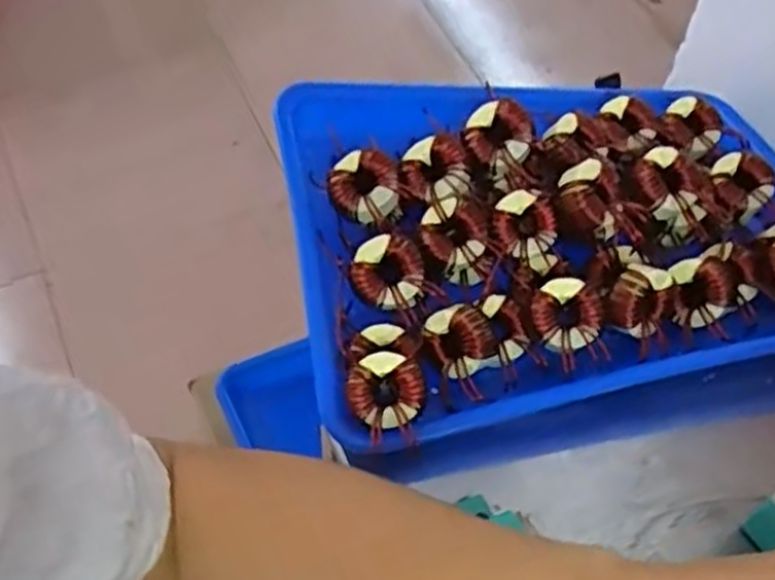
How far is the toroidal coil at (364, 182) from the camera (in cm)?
45.6
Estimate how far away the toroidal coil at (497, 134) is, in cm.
46.8
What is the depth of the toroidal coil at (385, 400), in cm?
40.1
